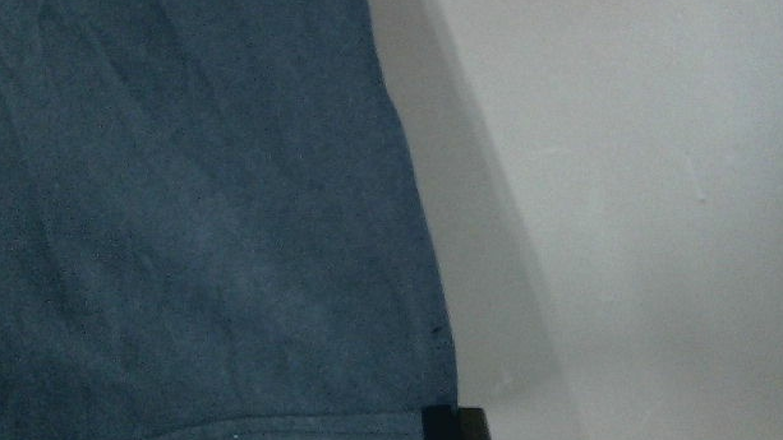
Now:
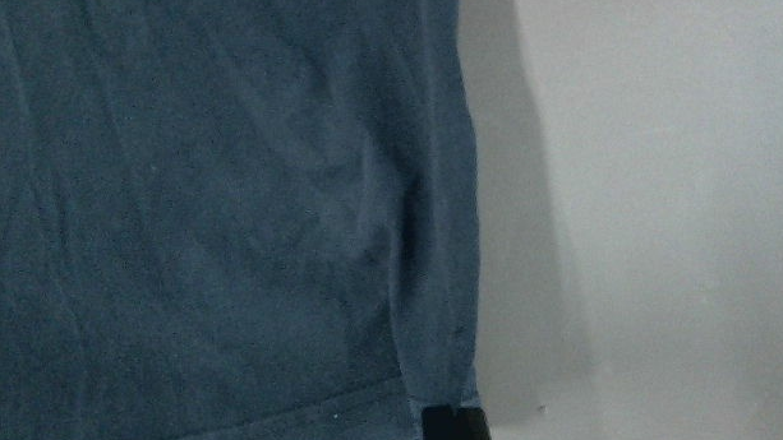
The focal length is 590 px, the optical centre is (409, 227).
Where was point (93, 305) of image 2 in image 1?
[4, 321]
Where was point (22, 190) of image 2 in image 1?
out of view
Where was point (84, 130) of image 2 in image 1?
out of view
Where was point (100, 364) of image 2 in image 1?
[11, 379]
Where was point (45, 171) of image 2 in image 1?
out of view
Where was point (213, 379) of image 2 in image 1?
[122, 393]
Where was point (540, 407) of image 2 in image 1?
hidden
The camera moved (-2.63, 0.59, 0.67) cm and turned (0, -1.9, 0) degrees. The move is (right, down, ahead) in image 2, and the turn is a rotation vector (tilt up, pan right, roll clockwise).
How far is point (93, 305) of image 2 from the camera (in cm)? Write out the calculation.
Match in image 1: (4, 321)
Lens distortion: small
Corrected for the turn = (4, 321) rotated by (0, 1.9, 0) degrees = (32, 319)
Parallax in x = 32 - 93 = -61 px
Pixels from centre = 32 - 409 = -377 px
Depth = (focal length × move right - pixels from centre × move ahead) / parallax = (590 × (-2.63) - (-377) × 0.67) / (-61) = (-1551.7 - (-252.59)) / (-61) = -1299.11 / (-61) = 21.3 cm
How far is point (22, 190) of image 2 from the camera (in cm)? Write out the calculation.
Match in image 1: out of view, so can't triangulate
Estimated depth ≈ 20.7 cm
